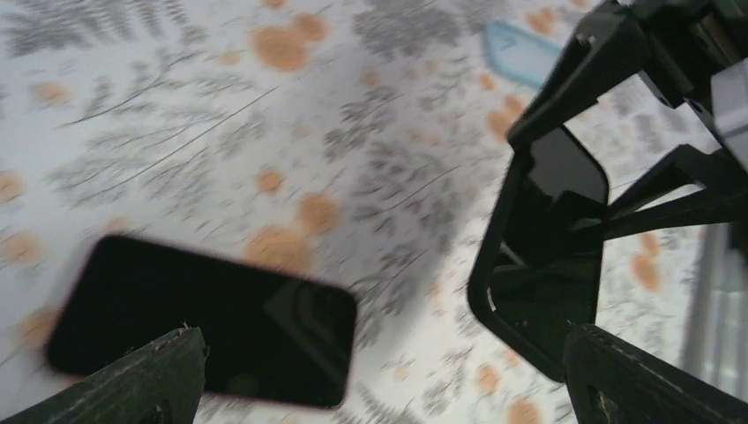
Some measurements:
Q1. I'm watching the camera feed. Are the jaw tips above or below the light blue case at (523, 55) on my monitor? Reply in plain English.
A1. The jaw tips appear below the light blue case at (523, 55) in the picture.

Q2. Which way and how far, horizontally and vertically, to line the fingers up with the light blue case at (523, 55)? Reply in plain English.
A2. I'd say 6.6 inches to the right and 1.9 inches up.

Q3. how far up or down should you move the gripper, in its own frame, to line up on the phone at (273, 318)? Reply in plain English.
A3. The up/down offset of the phone at (273, 318) from the tool axis, in the gripper's own frame, is 2.9 inches down.

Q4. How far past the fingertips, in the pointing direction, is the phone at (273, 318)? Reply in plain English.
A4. Roughly 3.8 inches ahead of the tips.

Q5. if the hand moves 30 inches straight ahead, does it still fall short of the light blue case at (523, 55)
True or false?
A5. false

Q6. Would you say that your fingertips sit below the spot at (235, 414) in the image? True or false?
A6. False.

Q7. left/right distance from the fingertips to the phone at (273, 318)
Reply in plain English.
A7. Should be 2.4 inches to the left.

